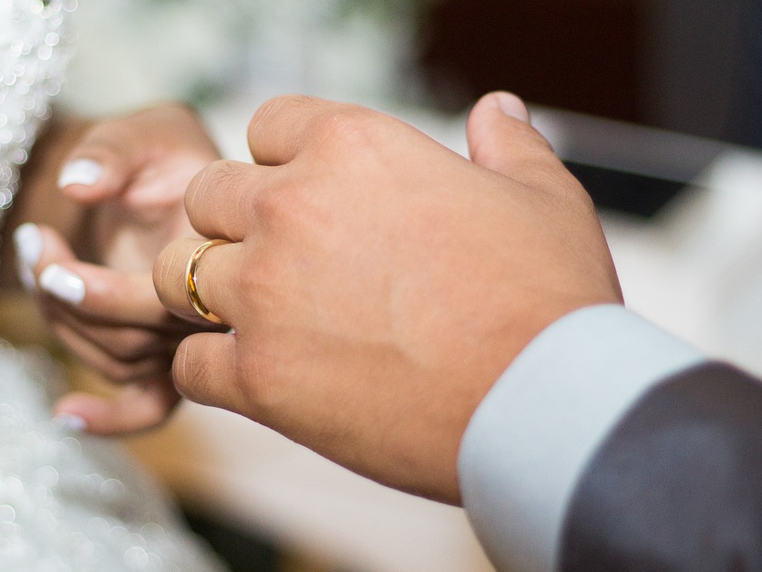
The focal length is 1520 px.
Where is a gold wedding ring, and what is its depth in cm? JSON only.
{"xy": [193, 280], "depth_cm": 46.7}
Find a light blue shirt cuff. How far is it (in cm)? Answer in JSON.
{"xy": [554, 433], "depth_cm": 40.3}
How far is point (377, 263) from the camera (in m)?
0.426
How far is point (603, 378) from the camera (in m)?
0.402
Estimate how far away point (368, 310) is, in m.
0.425
